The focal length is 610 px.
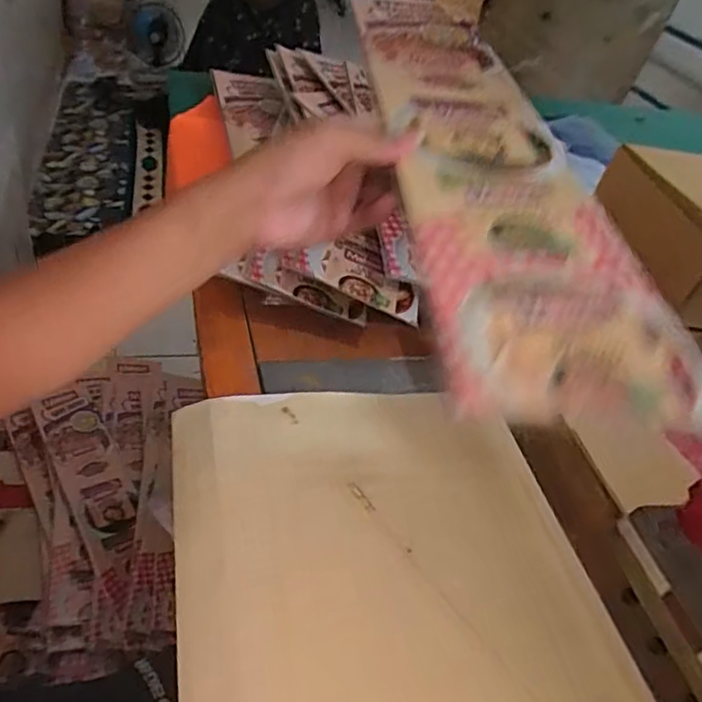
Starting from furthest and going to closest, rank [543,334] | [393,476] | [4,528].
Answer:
[4,528] → [393,476] → [543,334]

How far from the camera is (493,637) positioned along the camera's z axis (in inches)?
16.84

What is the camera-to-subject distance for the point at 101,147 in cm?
256.9

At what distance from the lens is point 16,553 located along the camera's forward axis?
1041 mm

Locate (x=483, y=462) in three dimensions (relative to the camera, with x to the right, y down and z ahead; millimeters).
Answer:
(106, 90, 522)

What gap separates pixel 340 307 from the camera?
1.947ft

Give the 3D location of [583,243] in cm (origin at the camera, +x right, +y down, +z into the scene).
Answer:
(13.2, -6.3, 36.8)

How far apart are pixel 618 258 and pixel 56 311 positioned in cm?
35.4

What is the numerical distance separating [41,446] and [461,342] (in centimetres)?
110.5

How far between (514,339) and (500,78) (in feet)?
1.08

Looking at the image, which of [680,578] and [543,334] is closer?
[543,334]

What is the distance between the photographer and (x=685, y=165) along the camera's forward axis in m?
0.92

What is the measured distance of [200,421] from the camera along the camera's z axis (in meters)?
0.50

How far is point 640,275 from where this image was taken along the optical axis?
1.163 feet

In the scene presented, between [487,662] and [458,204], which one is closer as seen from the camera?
[458,204]

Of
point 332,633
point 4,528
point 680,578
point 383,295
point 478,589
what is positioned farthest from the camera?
point 4,528

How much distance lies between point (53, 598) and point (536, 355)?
39.34 inches

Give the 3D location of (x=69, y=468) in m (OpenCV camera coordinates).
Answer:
(-0.548, 0.230, 1.137)

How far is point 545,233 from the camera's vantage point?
373mm

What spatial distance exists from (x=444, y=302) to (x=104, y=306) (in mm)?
236

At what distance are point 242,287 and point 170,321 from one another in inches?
42.68

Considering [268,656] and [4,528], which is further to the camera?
[4,528]

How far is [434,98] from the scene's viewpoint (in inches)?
18.86
